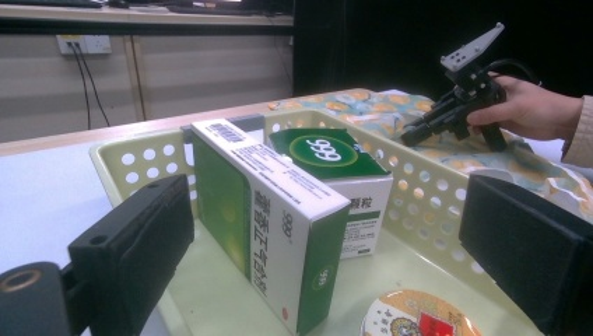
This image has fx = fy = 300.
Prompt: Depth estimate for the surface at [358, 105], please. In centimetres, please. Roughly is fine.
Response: 61 centimetres or so.

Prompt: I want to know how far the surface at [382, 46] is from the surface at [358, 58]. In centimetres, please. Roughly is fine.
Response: 15 centimetres or so.

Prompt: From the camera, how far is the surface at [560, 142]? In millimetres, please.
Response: 529 millimetres from the camera.

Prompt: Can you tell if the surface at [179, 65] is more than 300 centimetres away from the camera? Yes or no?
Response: no

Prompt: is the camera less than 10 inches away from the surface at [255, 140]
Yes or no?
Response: yes

